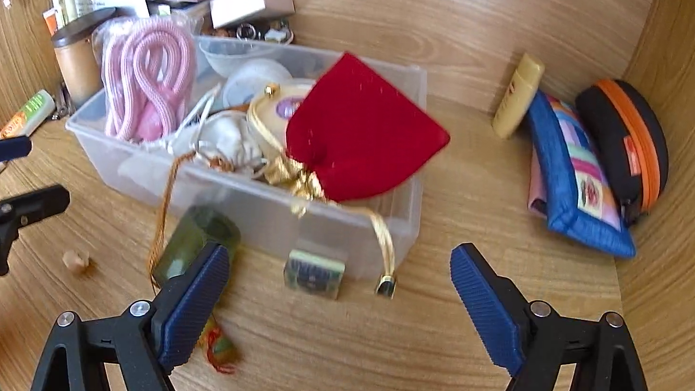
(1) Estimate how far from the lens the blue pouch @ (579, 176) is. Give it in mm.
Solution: ~186mm
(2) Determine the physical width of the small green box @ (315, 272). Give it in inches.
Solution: ~1.4in
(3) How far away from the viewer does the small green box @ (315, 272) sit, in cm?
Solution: ~16.5cm
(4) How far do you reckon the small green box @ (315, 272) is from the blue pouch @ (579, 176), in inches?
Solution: ~8.7in
